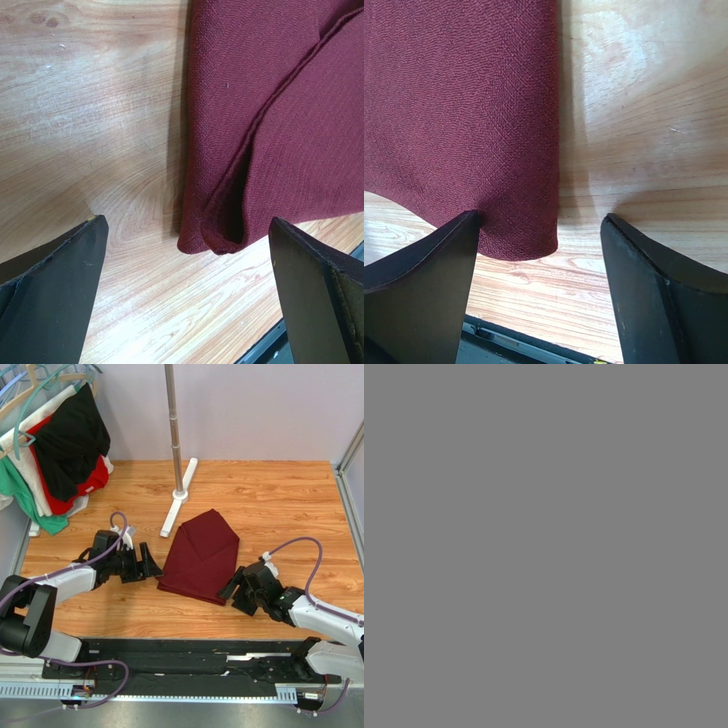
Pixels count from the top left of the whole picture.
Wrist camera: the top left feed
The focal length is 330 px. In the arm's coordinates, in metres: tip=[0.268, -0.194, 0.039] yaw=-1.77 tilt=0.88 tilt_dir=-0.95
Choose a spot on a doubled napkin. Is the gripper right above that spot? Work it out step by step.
Doubled napkin: pixel (286, 129)
Spot straight below the gripper: (146, 206)
Error right in the image: about 0.106 m
Error up in the image: about 0.035 m
Image right, in the arm's axes = (cos(yaw), sin(yaw)) = (cos(-1.77), sin(-1.77)) = (-0.198, -0.980)
Image up, in the arm's axes = (-sin(yaw), cos(yaw)) = (0.980, -0.198)
Move = error right * image right + error up * image up = 0.106 * (-0.198, -0.980) + 0.035 * (0.980, -0.198) = (0.013, -0.111) m
Target = tip + move = (0.268, -0.194) + (0.013, -0.111) = (0.281, -0.305) m
Length of the move = sqrt(0.013^2 + (-0.111)^2) = 0.112 m
Lined up (within 0.02 m)? 0.112 >= 0.02, so no
